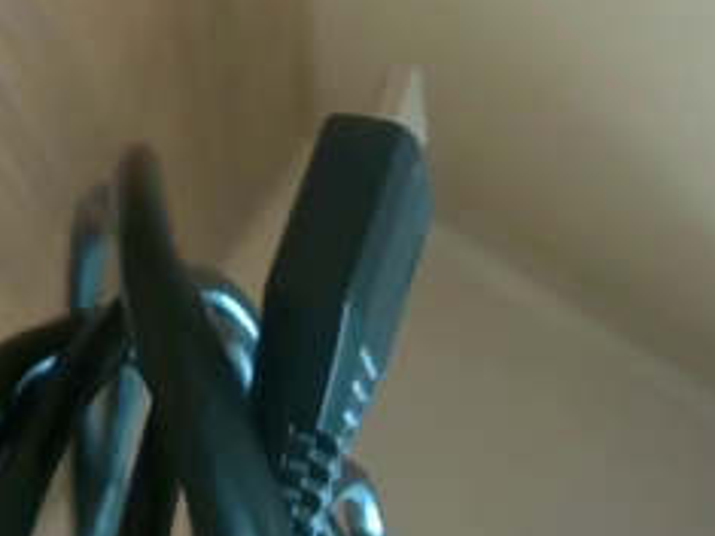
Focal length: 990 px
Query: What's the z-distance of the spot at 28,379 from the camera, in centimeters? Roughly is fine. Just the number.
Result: 13
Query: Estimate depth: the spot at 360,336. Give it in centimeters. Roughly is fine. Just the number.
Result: 11
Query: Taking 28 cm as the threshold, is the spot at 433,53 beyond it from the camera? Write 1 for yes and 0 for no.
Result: 1
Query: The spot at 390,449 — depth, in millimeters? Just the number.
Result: 901
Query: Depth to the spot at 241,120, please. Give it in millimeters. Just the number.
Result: 720
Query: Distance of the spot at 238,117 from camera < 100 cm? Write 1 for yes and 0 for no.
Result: 1
